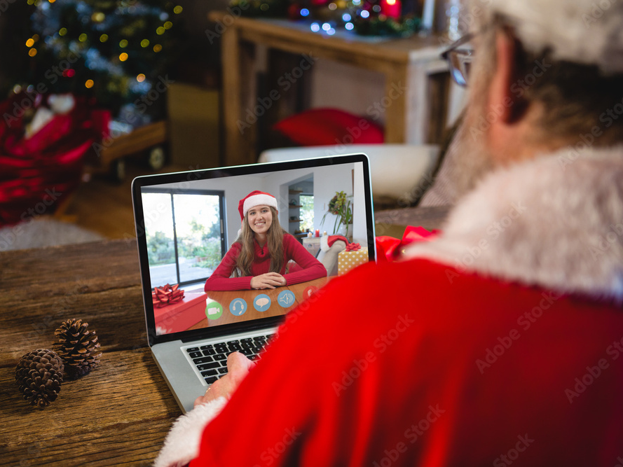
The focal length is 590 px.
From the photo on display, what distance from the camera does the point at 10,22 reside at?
11.4ft

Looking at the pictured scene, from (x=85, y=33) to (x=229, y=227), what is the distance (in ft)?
8.35

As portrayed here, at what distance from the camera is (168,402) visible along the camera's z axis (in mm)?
762

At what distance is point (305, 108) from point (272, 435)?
328cm

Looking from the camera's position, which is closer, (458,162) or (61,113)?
(458,162)

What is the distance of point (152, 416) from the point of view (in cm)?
73

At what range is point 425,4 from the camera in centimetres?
265

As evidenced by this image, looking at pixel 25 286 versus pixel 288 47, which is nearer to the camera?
pixel 25 286

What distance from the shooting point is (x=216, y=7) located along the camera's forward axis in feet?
11.9

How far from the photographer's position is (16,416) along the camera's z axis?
717mm

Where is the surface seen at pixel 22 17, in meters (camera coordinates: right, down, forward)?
(-1.70, -1.27, 3.48)

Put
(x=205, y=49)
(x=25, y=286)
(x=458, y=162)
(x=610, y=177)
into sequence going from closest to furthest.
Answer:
1. (x=610, y=177)
2. (x=458, y=162)
3. (x=25, y=286)
4. (x=205, y=49)

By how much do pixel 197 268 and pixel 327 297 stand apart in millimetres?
462

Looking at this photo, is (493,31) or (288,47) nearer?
(493,31)

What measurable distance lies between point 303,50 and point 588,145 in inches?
95.6

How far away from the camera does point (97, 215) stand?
3035mm

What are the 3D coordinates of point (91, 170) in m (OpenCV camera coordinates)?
(-1.22, -0.35, 3.28)

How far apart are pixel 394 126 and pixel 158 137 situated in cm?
169

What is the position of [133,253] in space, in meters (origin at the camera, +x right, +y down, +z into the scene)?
(-0.35, 0.04, 1.16)

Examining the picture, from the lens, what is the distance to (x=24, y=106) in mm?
2720

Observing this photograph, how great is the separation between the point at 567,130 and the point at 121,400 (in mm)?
616

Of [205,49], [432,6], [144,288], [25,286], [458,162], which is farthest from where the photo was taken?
[205,49]

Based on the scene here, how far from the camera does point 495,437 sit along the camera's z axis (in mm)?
433
